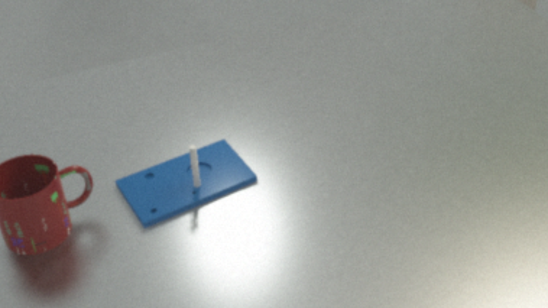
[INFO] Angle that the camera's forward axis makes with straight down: 51°
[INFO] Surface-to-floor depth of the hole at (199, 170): 0.004 m
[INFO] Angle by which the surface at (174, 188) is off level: 0°
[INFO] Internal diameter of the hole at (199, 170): 0.035 m
